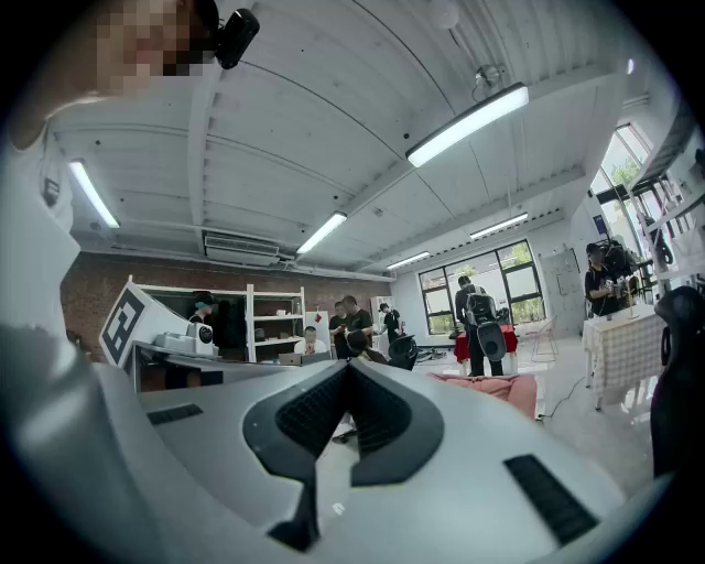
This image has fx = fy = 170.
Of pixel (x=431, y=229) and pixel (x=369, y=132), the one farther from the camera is pixel (x=431, y=229).
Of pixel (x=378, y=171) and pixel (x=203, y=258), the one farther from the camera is pixel (x=203, y=258).
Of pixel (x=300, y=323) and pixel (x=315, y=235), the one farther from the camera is pixel (x=300, y=323).
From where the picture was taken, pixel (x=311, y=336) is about two hundred twenty-eight centimetres away.
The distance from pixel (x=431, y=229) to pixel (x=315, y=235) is two hundred forty-two centimetres.
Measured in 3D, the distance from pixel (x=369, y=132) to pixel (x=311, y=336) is two hundred fifty-four centimetres.
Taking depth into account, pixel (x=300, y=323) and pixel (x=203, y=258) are two hundred thirty-four centimetres apart.
